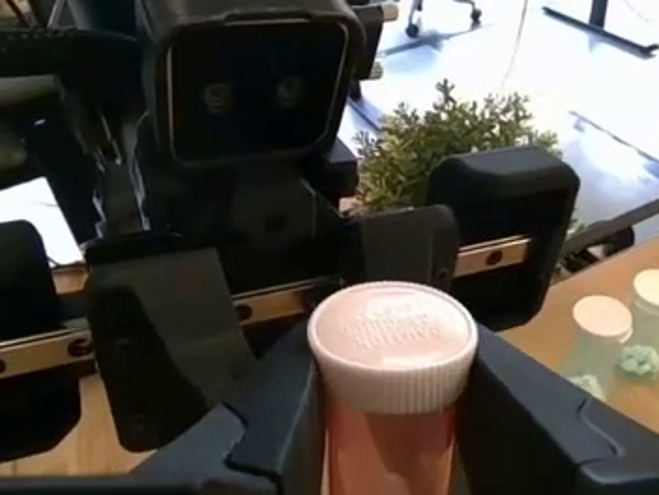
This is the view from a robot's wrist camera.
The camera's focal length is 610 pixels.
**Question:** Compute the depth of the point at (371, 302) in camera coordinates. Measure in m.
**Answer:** It's about 0.099 m away.

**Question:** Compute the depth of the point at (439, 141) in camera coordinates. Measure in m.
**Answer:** It's about 0.451 m away.

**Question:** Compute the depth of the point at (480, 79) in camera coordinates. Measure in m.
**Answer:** It's about 2.802 m away.

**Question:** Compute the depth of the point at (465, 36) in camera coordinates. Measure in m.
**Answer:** It's about 3.183 m away.

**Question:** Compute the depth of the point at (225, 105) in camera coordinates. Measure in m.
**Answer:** It's about 0.145 m away.

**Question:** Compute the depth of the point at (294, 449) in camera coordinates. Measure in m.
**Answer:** It's about 0.066 m away.

